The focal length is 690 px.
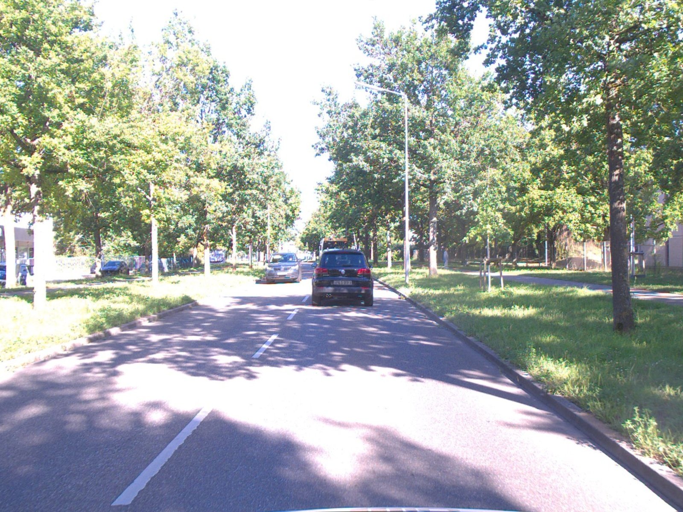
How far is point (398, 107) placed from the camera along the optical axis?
109 ft

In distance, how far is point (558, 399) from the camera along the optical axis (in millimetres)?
7053

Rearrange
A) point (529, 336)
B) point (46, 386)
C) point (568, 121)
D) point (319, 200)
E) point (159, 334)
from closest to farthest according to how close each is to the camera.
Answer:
point (46, 386), point (529, 336), point (568, 121), point (159, 334), point (319, 200)

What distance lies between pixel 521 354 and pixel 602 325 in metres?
3.55

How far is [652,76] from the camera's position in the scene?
9805 mm

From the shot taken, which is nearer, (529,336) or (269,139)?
(529,336)

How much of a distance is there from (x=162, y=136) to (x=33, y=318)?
7.89 meters

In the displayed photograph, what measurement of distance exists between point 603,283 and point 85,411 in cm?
2376

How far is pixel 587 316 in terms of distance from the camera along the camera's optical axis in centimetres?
1459

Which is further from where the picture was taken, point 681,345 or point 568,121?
point 568,121

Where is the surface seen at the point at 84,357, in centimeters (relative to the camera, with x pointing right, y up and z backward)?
(-416, -157, -1135)

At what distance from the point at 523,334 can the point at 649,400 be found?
4.78 metres

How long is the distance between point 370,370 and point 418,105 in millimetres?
31431

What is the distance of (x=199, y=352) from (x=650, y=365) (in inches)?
266

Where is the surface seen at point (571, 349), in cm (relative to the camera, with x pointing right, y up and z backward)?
(323, -125, -956)

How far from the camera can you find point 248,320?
16.5 meters

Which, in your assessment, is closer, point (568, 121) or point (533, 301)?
point (568, 121)

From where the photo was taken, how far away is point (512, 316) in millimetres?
13857

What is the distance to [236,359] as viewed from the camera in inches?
402

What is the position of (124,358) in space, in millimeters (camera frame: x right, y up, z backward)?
(-3385, -1529, -10938)

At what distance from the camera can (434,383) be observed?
8.23 m

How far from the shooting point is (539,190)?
150 feet

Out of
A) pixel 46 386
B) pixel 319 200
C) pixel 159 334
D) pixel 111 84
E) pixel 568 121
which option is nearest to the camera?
pixel 46 386
